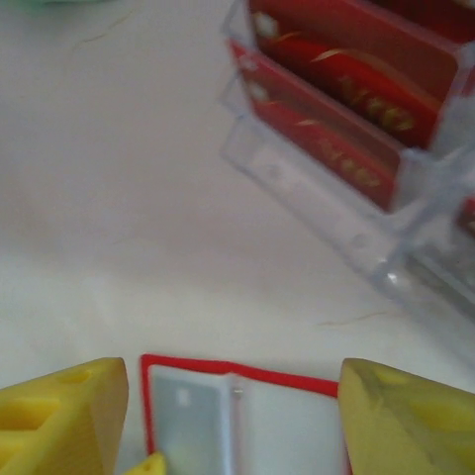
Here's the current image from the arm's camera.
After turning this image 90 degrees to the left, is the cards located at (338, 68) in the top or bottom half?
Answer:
top
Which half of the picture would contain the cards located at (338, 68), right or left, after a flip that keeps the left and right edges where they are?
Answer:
right
